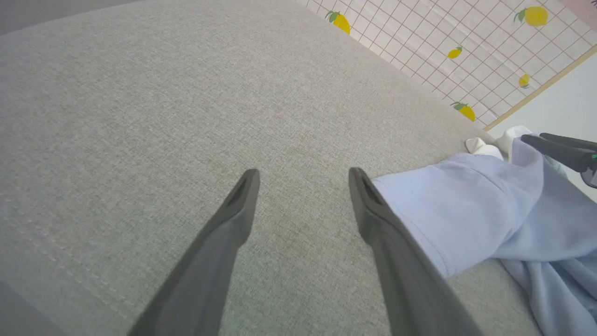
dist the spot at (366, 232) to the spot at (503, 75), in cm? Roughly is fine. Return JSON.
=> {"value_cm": 97}
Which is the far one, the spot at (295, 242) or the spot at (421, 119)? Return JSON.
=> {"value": "spot at (421, 119)"}
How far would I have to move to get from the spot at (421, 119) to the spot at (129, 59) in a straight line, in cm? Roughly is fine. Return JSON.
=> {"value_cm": 33}
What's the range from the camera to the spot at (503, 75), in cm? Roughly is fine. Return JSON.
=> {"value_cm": 73}
